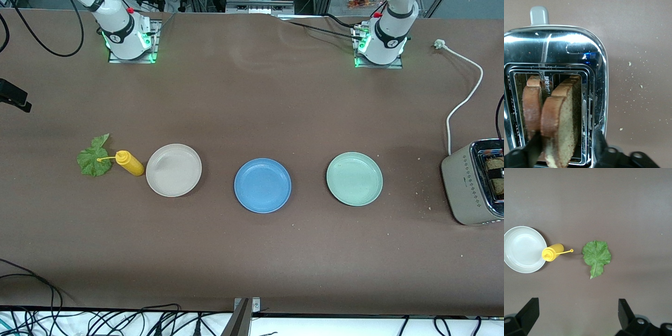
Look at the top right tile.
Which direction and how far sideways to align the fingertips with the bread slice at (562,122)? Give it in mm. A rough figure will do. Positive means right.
-5

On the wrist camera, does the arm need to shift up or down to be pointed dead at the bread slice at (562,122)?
up

